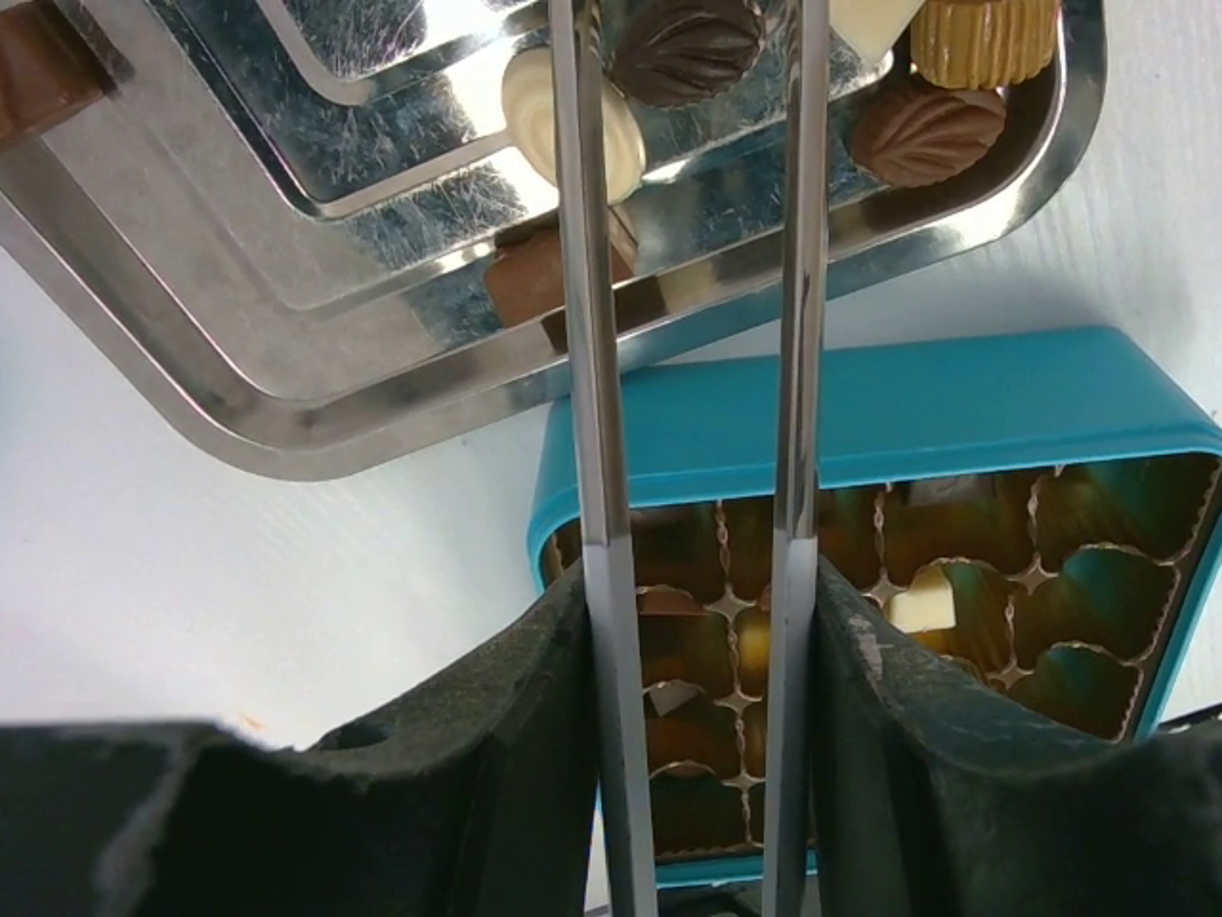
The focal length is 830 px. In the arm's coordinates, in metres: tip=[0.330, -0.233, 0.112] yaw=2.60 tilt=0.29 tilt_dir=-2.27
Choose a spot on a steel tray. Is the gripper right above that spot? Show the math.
Steel tray: pixel (258, 262)
Going straight down, the gripper lands at: (689, 342)
Offset right in the image ≈ -0.112 m
Offset up in the image ≈ 0.023 m
Image right, in the arm's axes = (cos(yaw), sin(yaw)) = (cos(2.60), sin(2.60)) = (-0.857, 0.516)
Image up, in the arm's axes = (-sin(yaw), cos(yaw)) = (-0.516, -0.857)
Move = offset right * image right + offset up * image up = -0.112 * (-0.857, 0.516) + 0.023 * (-0.516, -0.857) = (0.084, -0.078) m
New position = tip + move = (0.330, -0.233) + (0.084, -0.078) = (0.414, -0.311) m
Length of the move = sqrt(0.084^2 + (-0.078)^2) = 0.115 m
Lined up (within 0.02 m)? 0.115 >= 0.02, so no
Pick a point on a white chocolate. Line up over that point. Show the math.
White chocolate: pixel (529, 75)
Going straight down, the gripper lands at: (689, 342)
Offset right in the image ≈ -0.034 m
Offset up in the image ≈ 0.068 m
Image right, in the arm's axes = (cos(yaw), sin(yaw)) = (cos(2.60), sin(2.60)) = (-0.857, 0.516)
Image up, in the arm's axes = (-sin(yaw), cos(yaw)) = (-0.516, -0.857)
Move = offset right * image right + offset up * image up = -0.034 * (-0.857, 0.516) + 0.068 * (-0.516, -0.857) = (-0.006, -0.076) m
New position = tip + move = (0.330, -0.233) + (-0.006, -0.076) = (0.324, -0.309) m
Length of the move = sqrt((-0.006)^2 + (-0.076)^2) = 0.076 m
Lined up before moving (within 0.02 m)? 0.076 >= 0.02, so no
